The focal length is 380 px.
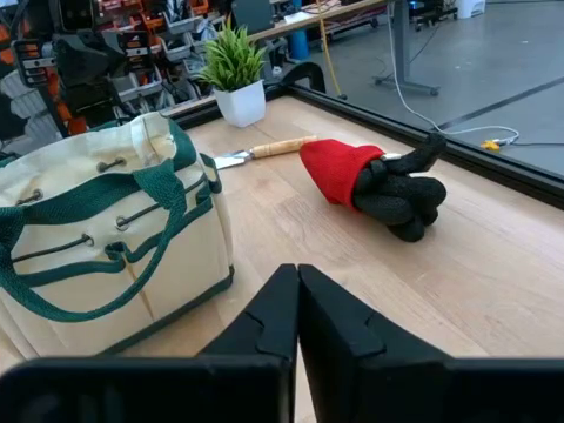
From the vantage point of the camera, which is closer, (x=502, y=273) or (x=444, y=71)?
(x=502, y=273)

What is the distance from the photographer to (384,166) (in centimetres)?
33.5

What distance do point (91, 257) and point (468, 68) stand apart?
3.466 meters

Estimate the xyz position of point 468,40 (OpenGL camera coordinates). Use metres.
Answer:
(1.740, 1.606, -3.675)

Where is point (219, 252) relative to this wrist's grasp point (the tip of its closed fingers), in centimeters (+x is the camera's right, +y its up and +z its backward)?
(-5.1, -1.1, -17.4)

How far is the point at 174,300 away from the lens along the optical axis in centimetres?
27.5

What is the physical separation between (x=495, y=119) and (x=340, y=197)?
2.356 metres

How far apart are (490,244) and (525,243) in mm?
24

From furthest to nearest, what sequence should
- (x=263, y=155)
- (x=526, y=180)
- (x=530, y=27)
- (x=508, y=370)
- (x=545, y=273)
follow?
(x=530, y=27), (x=263, y=155), (x=526, y=180), (x=545, y=273), (x=508, y=370)

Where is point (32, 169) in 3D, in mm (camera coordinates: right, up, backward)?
(-209, 35, -303)

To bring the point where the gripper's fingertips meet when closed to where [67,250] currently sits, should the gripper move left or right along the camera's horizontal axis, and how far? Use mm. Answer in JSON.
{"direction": "left", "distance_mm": 132}

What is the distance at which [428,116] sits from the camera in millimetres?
2500

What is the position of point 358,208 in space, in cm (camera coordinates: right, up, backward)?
(6.9, 0.3, -35.0)

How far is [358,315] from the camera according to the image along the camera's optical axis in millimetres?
74

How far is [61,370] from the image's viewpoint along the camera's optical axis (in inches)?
1.31

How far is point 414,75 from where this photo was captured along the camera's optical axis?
3179mm

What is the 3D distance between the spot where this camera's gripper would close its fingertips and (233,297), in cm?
20.1

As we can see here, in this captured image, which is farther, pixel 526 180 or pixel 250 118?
pixel 250 118

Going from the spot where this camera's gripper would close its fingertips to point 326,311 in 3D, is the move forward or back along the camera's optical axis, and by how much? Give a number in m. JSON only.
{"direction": "back", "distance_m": 0.035}

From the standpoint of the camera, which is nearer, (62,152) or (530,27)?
(62,152)

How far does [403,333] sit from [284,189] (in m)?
0.358

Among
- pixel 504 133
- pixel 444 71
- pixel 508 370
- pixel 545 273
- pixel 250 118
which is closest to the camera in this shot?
pixel 508 370

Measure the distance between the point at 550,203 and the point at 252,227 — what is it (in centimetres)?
25.6

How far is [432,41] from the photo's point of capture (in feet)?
12.645

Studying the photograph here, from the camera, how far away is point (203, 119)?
0.683m

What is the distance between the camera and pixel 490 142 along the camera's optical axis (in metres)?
2.110

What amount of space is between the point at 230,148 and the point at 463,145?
0.963ft
